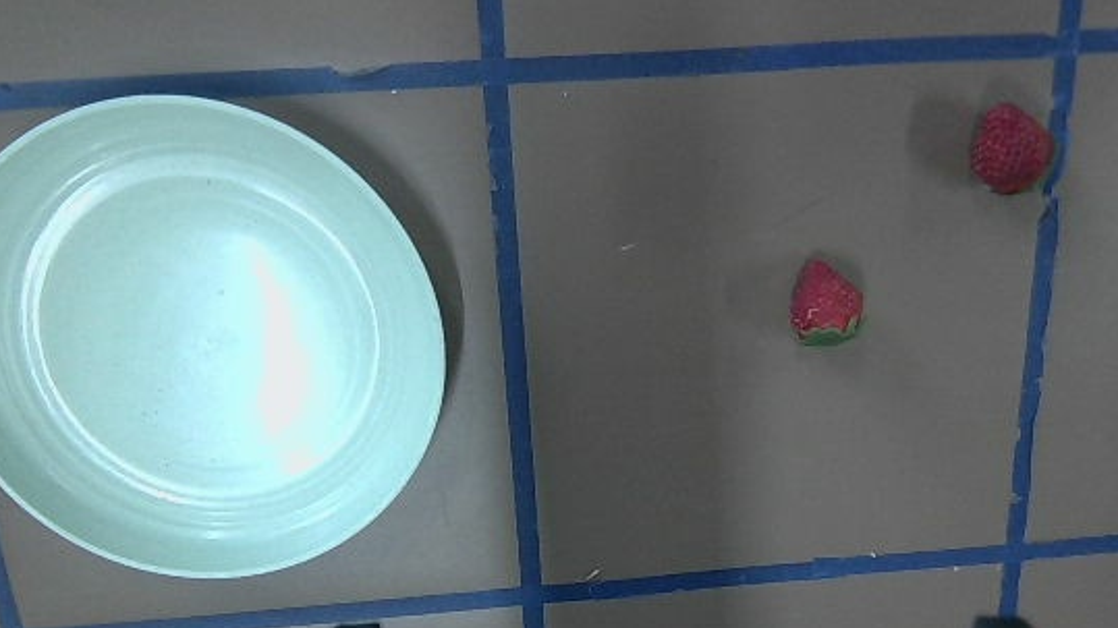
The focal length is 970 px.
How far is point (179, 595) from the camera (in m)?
0.45
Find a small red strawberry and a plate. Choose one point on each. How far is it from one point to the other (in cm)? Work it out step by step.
Small red strawberry: at (1011, 148), depth ≈ 39.2 cm
Plate: at (185, 324), depth ≈ 40.5 cm
Difference across the image ≈ 34.6 cm
Depth difference = 40.5 − 39.2 = 1.3 cm
Straight-line distance = √(difference across the image² + depth difference²) = √(34.6² + 1.3²) = 34.6 cm
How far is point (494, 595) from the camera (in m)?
0.46
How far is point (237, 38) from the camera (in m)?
0.38
